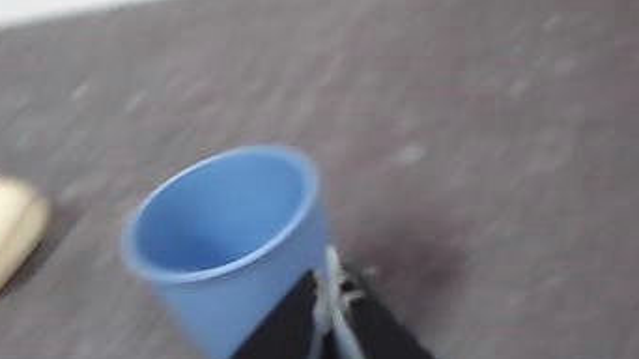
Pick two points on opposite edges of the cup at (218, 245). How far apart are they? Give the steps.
Physical span ≈ 8.2 cm
Endpoints: (163, 301), (308, 158)
Apparent span = √((308 - 163)² + (301 - 158)²) = 204 px
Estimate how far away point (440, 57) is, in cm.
60.9
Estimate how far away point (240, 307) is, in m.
0.32
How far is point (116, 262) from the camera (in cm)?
52.8
